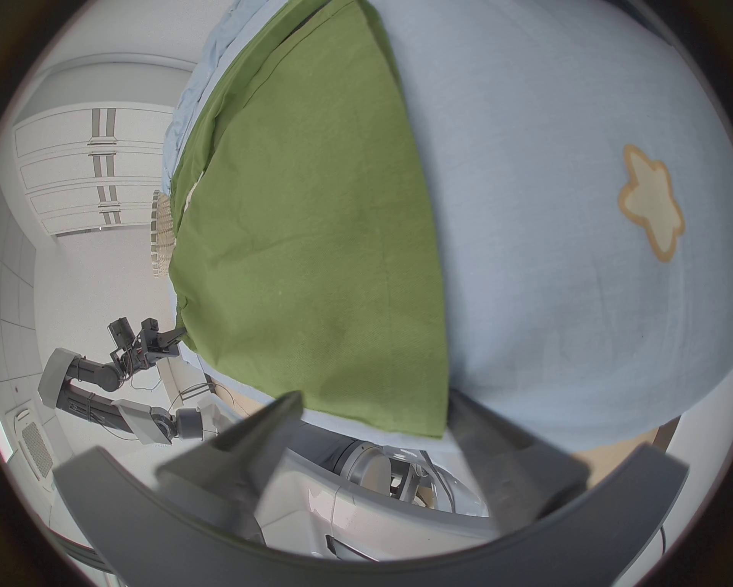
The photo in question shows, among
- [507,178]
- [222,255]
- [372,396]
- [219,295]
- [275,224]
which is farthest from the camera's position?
[219,295]

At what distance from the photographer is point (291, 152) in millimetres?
99

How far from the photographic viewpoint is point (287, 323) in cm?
12.4

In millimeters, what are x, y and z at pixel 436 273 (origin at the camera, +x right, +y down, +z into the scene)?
(26, -8, 70)

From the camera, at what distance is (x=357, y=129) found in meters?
0.07

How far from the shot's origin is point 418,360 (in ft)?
0.26

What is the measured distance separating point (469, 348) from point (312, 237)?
0.296 feet

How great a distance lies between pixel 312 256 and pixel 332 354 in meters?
0.05

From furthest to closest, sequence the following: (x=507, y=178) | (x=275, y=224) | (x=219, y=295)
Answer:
(x=219, y=295), (x=275, y=224), (x=507, y=178)

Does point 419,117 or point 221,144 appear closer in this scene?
point 419,117

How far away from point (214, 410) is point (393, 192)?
58.9 centimetres

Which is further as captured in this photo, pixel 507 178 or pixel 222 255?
pixel 222 255

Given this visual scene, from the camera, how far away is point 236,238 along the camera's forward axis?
5.86 inches

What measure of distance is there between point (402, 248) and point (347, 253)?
1.04 inches

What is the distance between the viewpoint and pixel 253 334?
0.15 metres

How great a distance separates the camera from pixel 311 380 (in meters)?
0.11

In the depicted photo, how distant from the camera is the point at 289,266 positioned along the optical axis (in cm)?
11.4

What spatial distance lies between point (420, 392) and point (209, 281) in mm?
258

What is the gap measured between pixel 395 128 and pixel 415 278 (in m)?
0.06

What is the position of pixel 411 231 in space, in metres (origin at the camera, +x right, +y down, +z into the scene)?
(0.017, -0.023, 0.072)

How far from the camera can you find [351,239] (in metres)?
0.09

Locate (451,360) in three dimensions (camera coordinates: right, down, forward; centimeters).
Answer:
(3.5, 2.7, 7.5)

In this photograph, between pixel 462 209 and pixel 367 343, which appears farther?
pixel 367 343
